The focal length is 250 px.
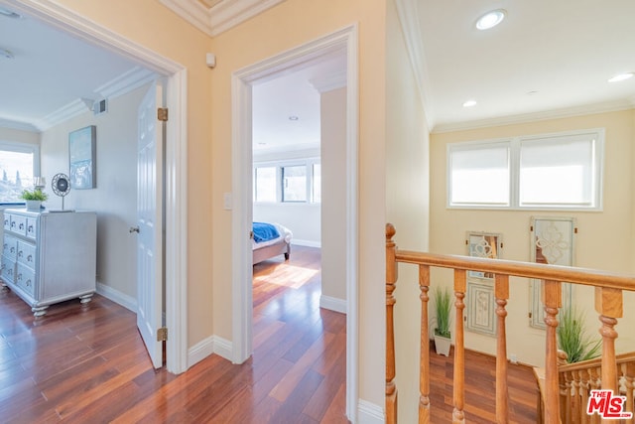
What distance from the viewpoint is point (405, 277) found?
1.70 meters

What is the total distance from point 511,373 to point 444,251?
175cm

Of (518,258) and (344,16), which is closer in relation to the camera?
(344,16)

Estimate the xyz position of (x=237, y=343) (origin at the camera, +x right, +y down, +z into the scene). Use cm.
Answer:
(-56, 92, 174)

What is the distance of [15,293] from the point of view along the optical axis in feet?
9.79

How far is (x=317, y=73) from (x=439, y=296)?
11.4ft

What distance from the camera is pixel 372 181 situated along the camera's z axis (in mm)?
1239

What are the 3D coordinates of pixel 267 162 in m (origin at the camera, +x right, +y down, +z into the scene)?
(-1.36, -1.35, 6.70)

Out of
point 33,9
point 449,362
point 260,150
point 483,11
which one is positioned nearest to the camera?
point 33,9

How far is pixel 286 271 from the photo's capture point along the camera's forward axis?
13.3 ft

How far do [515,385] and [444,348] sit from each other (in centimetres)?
77

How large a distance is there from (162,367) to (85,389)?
0.40 m

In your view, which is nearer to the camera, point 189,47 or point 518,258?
point 189,47

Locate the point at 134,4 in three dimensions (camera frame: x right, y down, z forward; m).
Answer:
(-1.06, -1.20, 1.42)

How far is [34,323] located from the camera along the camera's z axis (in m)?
2.29

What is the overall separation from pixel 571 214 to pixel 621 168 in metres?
0.73

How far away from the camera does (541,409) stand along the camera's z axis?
1.97 m

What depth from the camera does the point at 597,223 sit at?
3.21 metres

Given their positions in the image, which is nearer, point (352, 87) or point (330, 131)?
point (352, 87)

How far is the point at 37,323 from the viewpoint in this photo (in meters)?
2.29

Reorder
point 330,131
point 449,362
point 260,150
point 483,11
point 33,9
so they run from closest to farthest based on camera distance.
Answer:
1. point 33,9
2. point 483,11
3. point 330,131
4. point 449,362
5. point 260,150

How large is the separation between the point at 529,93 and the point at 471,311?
318cm

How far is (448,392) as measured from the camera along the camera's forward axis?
97.7 inches
